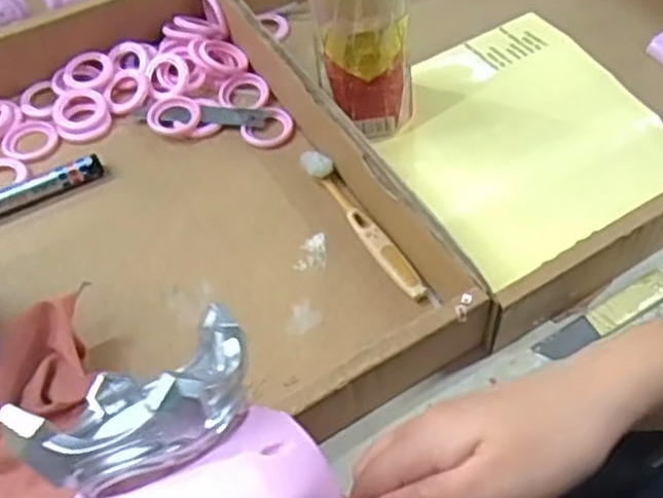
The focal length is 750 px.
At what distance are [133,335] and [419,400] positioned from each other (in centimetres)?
17.6

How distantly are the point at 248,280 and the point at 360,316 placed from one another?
0.247 feet

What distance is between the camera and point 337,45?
480 millimetres

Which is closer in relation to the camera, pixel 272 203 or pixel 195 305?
pixel 195 305

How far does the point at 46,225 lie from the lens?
51.5cm

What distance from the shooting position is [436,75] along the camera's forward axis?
0.581 meters

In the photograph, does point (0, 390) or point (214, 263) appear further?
point (214, 263)

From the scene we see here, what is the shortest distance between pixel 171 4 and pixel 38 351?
30.3cm

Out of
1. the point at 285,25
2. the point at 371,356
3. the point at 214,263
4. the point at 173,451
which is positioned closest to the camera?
the point at 173,451

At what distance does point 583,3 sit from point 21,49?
1.482ft

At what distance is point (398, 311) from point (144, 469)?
0.256 metres

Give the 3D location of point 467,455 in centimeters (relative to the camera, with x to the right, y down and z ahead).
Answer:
(5.1, 7.7, 27.6)

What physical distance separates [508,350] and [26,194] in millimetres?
332

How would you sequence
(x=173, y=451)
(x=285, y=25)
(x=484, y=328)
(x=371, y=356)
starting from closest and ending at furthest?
1. (x=173, y=451)
2. (x=371, y=356)
3. (x=484, y=328)
4. (x=285, y=25)

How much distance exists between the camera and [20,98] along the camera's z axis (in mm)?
590

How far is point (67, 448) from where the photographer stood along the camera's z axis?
22.7cm

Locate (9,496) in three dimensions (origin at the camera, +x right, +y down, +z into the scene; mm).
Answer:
(-168, 130, 419)

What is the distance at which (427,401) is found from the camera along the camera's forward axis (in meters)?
0.432

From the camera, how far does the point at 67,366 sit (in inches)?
16.88

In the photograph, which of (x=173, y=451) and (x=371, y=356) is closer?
(x=173, y=451)

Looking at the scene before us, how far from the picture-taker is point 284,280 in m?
0.483

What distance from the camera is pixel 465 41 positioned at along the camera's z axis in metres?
0.605

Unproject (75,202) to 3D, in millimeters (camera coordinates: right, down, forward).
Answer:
(-170, -31, 528)
